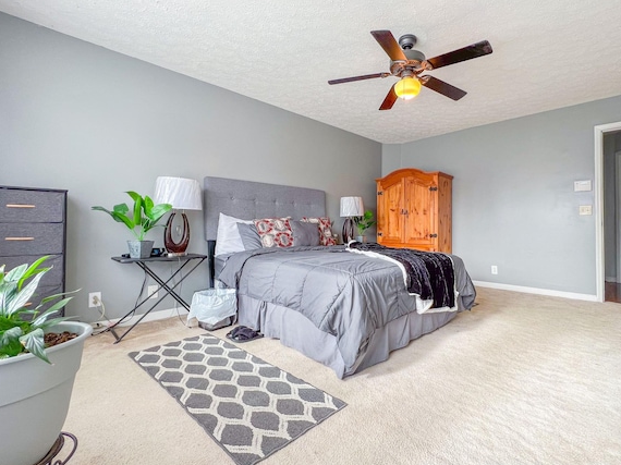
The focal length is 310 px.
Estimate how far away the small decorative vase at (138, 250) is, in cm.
256.1
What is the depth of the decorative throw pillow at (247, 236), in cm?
318.2
